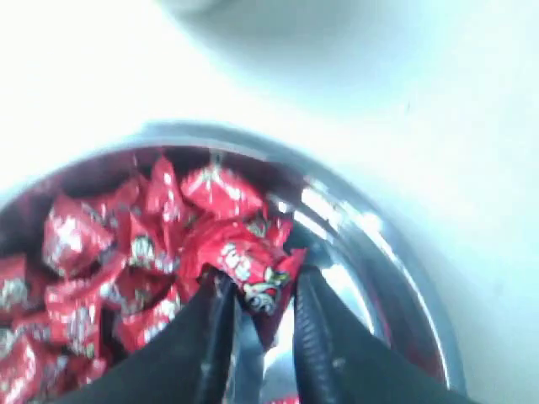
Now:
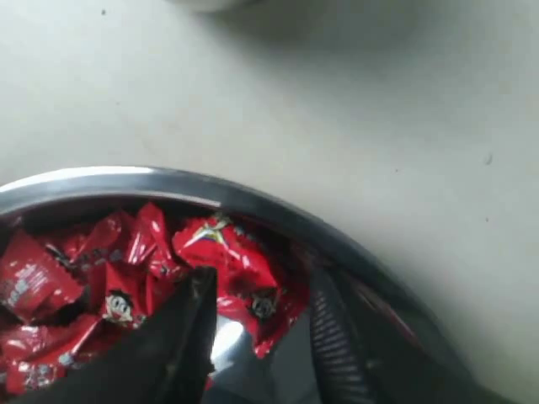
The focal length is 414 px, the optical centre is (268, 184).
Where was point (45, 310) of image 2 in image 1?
[83, 260]
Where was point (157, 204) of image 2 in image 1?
[167, 158]
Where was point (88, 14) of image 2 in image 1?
[96, 32]
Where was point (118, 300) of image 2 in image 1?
[141, 244]
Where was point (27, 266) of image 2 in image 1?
[66, 224]
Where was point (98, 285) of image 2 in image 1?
[124, 233]
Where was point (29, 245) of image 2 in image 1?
[67, 207]
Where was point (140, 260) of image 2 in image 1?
[156, 211]
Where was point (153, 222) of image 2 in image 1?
[165, 174]
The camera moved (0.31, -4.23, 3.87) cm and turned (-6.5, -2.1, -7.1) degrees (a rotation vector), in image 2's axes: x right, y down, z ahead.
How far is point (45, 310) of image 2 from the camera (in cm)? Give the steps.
In image 1: (83, 260)
Lens distortion: small
Corrected for the turn = (83, 260) rotated by (6.5, 2.1, 7.1) degrees = (98, 190)
Parallax in y = 190 − 310 = -120 px
Pixels from centre = 190 − 184 = 6 px
Depth = (focal length × move down − pixels from centre × move ahead) ÷ parallax = (414 × (-4.23) − 6 × 3.87) ÷ (-120) = (-1751.22 − 23.22) ÷ (-120) = -1774.44 ÷ (-120) = 14.8 cm
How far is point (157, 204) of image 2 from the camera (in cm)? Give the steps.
In image 1: (167, 158)
Lens distortion: small
Corrected for the turn = (167, 158) rotated by (6.5, 2.1, 7.1) degrees = (188, 99)
Parallax in y = 99 − 204 = -105 px
Pixels from centre = 99 − 184 = -85 px
Depth = (focal length × move down − pixels from centre × move ahead) ÷ parallax = (414 × (-4.23) − (-85) × 3.87) ÷ (-105) = (-1751.22 − (-328.95)) ÷ (-105) = -1422.27 ÷ (-105) = 13.5 cm
